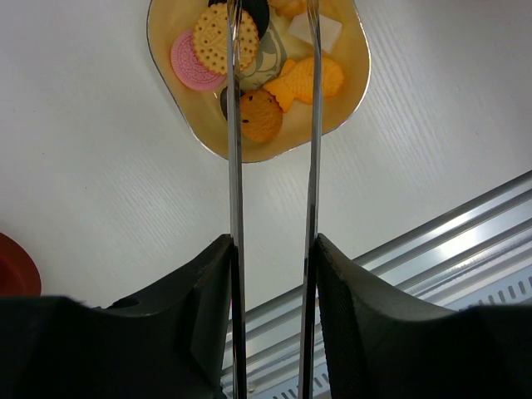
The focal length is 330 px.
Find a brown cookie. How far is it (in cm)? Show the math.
Location: (261, 112)
Opposite edges: (261, 90), (261, 142)
Size in the image = 142 − 90 = 52 px
True size ≈ 4.1 cm
Distance = focal length × true size / size in the image = 330 × 4.1 / 52 = 26.0 cm
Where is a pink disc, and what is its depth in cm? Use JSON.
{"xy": [189, 70], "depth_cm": 24.3}
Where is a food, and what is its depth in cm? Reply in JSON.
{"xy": [293, 85], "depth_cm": 25.5}
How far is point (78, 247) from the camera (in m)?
0.311
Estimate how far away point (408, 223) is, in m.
0.313
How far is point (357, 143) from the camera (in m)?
0.286
